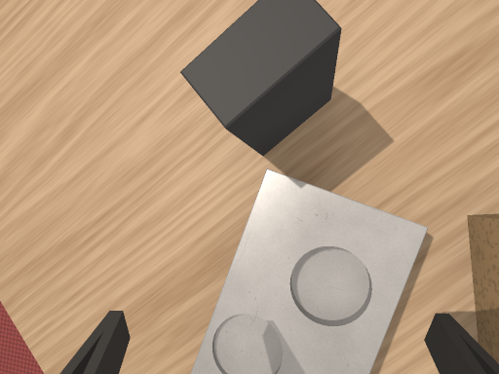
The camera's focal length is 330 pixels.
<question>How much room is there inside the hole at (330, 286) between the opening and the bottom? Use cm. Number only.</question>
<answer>1</answer>
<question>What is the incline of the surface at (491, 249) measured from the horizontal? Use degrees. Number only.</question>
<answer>90</answer>
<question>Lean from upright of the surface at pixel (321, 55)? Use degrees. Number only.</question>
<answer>0</answer>
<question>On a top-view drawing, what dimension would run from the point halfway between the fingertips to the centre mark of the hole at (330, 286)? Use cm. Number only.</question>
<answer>2</answer>
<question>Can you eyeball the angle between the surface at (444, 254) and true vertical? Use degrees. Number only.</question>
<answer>90</answer>
